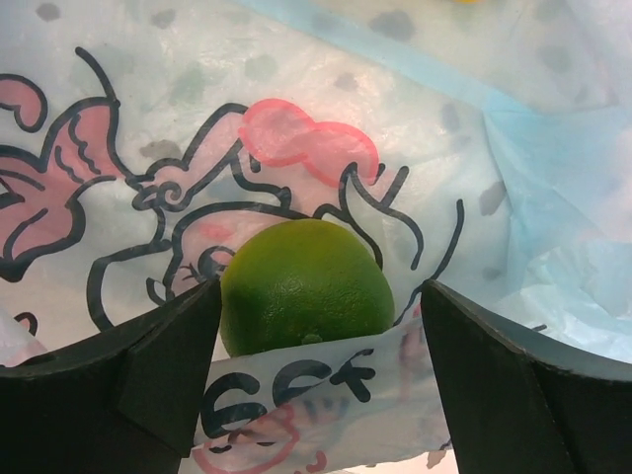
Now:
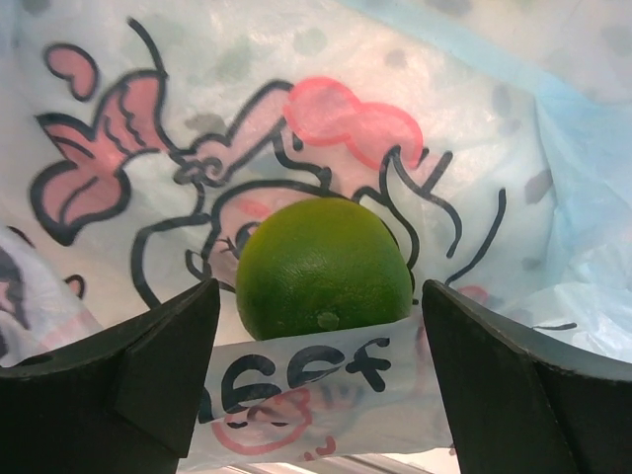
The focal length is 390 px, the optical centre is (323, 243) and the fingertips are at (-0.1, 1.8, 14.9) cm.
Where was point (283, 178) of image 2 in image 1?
[243, 200]
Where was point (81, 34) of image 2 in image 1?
[27, 64]
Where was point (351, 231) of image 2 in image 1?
[326, 250]
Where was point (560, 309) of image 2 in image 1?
[529, 312]
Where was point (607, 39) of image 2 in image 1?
[543, 59]
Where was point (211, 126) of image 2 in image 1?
[167, 151]
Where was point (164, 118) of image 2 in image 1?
[118, 144]
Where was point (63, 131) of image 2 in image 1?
[8, 164]
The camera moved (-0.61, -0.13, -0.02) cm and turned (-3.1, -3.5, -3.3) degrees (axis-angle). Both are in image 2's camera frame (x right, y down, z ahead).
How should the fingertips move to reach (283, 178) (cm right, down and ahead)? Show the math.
Same point in image 1: (243, 200)
Lens distortion: small
Without the rotation = (243, 200) rotated by (3.1, 3.5, 3.3) degrees = (270, 175)
Disparity in x = 270 - 283 = -13 px
Pixels from centre = 270 - 323 = -53 px
Depth = (focal length · move right - pixels from centre · move ahead) / disparity = (390 · (-0.61) - (-53) · (-0.02)) / (-13) = (-237.9 - 1.06) / (-13) = -238.96 / (-13) = 18.4 cm
Right of the camera = (x - centre x) · depth / focal length = (283 - 323) · 18.4 / 390 = -1.9 cm
Down from the camera = (y - centre y) · depth / focal length = (178 - 243) · 18.4 / 390 = -3.1 cm
From the fingertips = (right, down, depth) - fingertips = (-1.9, -3.1, 18.4) - (-0.1, 1.8, 14.9) = (-1.8, -4.9, 3.5) cm
Between the fingers? no
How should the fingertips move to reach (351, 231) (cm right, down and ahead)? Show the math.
Same point in image 1: (326, 250)
Lens distortion: small
Without the rotation = (326, 250) rotated by (3.1, 3.5, 3.3) degrees = (350, 230)
Disparity in x = 350 - 351 = -1 px, too small to triangulate
Estimated depth ≈ 15.2 cm
Right of the camera = (x - centre x) · depth / focal length = (351 - 323) · 15.2 / 390 = 1.1 cm
Down from the camera = (y - centre y) · depth / focal length = (231 - 243) · 15.2 / 390 = -0.5 cm
From the fingertips = (right, down, depth) - fingertips = (1.1, -0.5, 15.2) - (-0.1, 1.8, 14.9) = (1.2, -2.3, 0.3) cm
Between the fingers? no
